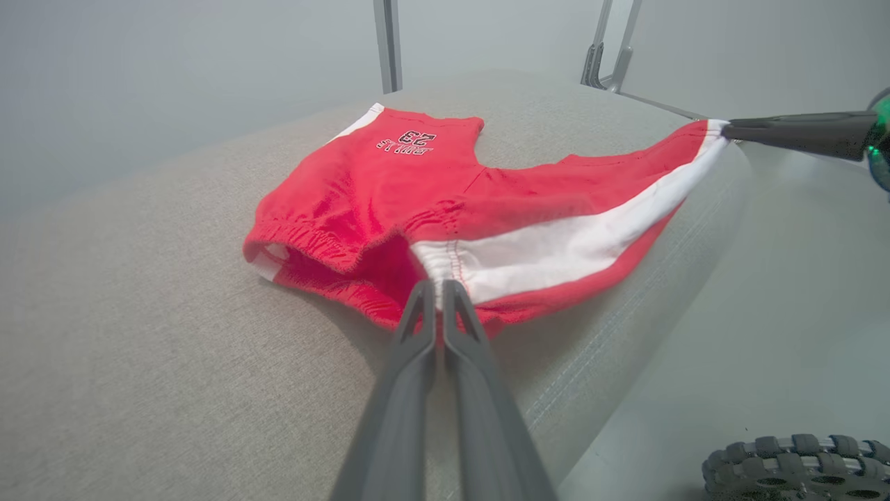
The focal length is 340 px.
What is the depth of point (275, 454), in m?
0.170
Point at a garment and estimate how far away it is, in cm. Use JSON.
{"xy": [585, 221], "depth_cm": 18.8}
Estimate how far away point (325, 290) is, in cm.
20.7
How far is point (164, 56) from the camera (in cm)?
54.0
